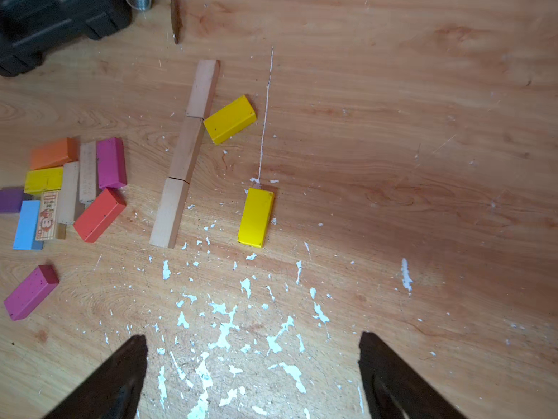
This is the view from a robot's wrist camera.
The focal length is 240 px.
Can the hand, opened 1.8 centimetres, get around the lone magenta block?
No.
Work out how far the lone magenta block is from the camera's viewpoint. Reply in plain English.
Somewhere near 29.2 centimetres.
